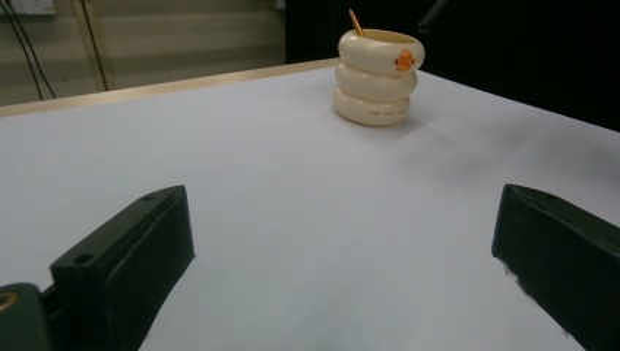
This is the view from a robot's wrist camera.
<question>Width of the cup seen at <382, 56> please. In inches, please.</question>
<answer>Maybe 3.7 in.</answer>
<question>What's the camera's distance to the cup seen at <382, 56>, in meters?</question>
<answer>About 0.340 m.</answer>
